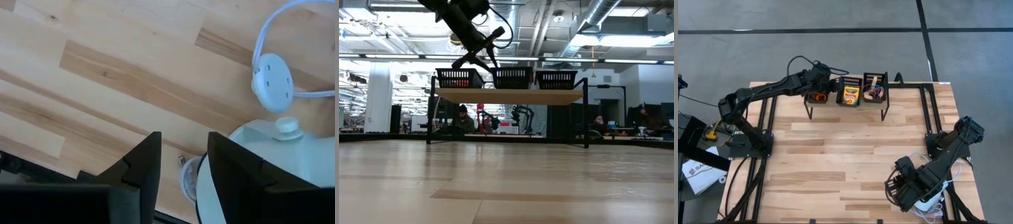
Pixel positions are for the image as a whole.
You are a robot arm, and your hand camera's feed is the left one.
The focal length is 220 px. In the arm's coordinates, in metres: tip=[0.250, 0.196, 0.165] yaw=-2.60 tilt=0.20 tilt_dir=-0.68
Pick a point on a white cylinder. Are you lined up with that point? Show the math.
White cylinder: at (286, 163)
Going straight down, the gripper lands at: (182, 93)
Error right in the image: about 0.076 m
Error up in the image: about -0.034 m
Image right, in the arm's axes = (cos(yaw), sin(yaw)) = (cos(-2.60), sin(-2.60)) = (-0.857, -0.516)
Image up, in the arm's axes = (-sin(yaw), cos(yaw)) = (0.516, -0.857)
Move = error right * image right + error up * image up = 0.076 * (-0.857, -0.516) + (-0.034) * (0.516, -0.857) = (-0.083, -0.010) m
Goal = tip + move = (0.250, 0.196) + (-0.083, -0.010) = (0.167, 0.186) m
Length of the move = sqrt((-0.083)^2 + (-0.010)^2) = 0.084 m
Lined up (within 0.02 m)? 0.084 >= 0.02, so no
